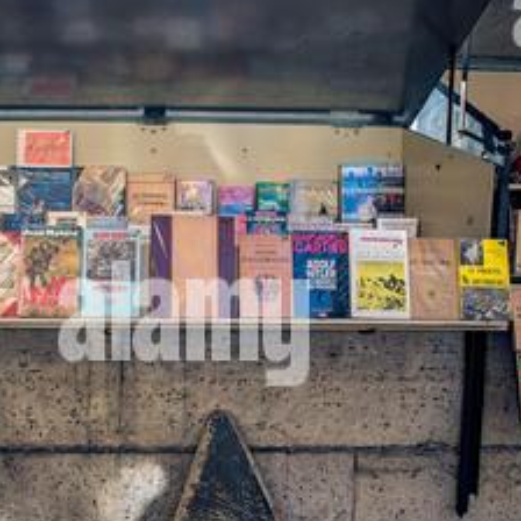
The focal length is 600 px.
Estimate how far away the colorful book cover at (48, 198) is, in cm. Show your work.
Endpoints: (16, 197), (72, 197)
Physical size: about 27.0 cm
Size in the image = 72 - 16 = 56 px
Distance = focal length * physical size / size in the image = 600 * 27.0 / 56 = 289.3 cm
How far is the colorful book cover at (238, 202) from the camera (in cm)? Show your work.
Endpoints: (216, 200), (255, 200)
Physical size: about 18.5 cm
Size in the image = 255 - 216 = 39 px
Distance = focal length * physical size / size in the image = 600 * 18.5 / 39 = 284.6 cm
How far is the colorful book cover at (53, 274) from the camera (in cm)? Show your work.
Endpoints: (50, 231), (50, 317)
Physical size: about 33.0 cm
Size in the image = 317 - 231 = 86 px
Distance = focal length * physical size / size in the image = 600 * 33.0 / 86 = 230.2 cm
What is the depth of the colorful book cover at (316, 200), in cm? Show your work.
Endpoints: (290, 200), (338, 200)
Physical size: about 22.7 cm
Size in the image = 338 - 290 = 48 px
Distance = focal length * physical size / size in the image = 600 * 22.7 / 48 = 283.8 cm
